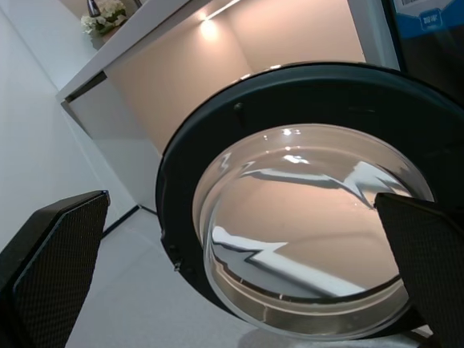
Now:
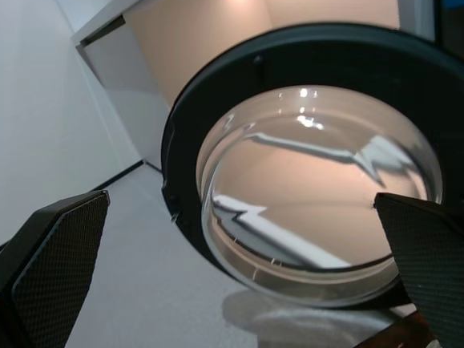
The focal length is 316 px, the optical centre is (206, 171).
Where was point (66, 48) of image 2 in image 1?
[51, 105]
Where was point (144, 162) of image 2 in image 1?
[140, 206]
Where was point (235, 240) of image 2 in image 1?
[241, 281]
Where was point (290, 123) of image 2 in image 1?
[278, 161]
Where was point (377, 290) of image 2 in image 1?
[392, 317]
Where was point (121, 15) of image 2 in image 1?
[102, 71]
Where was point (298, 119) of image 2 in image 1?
[285, 157]
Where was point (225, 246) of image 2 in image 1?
[232, 289]
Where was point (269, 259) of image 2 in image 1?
[277, 295]
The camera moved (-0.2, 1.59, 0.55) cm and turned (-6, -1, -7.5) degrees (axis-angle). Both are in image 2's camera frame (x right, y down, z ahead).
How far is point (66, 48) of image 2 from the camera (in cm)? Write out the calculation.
Same point in image 1: (51, 105)
Lens distortion: small
Corrected for the turn = (51, 105) rotated by (6, 1, 7.5) degrees = (65, 50)
Disparity in y = 50 − 48 = 2 px, too small to triangulate
Estimated depth ≈ 143.1 cm
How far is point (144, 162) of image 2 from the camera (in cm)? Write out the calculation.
Same point in image 1: (140, 206)
Lens distortion: small
Corrected for the turn = (140, 206) rotated by (6, 1, 7.5) degrees = (144, 164)
Disparity in y = 164 − 162 = 2 px, too small to triangulate
Estimated depth ≈ 173.6 cm
